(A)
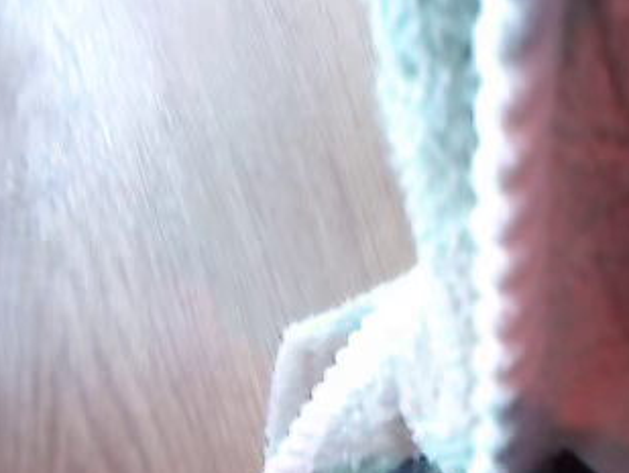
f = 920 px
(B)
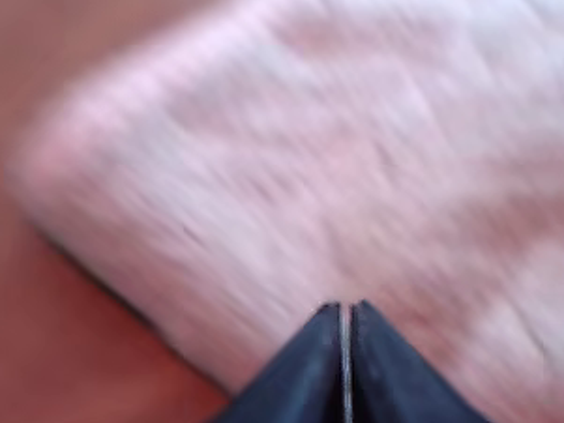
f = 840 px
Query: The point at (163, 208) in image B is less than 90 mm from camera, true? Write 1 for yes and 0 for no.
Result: 0
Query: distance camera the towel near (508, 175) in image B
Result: 154 mm
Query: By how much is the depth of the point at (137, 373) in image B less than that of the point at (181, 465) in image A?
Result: 132 mm
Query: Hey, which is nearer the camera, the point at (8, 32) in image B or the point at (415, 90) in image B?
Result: the point at (415, 90) in image B
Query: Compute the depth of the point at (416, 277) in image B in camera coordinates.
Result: 145 mm
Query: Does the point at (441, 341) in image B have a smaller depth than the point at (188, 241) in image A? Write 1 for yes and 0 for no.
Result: 1
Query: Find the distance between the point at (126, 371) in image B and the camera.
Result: 155 mm
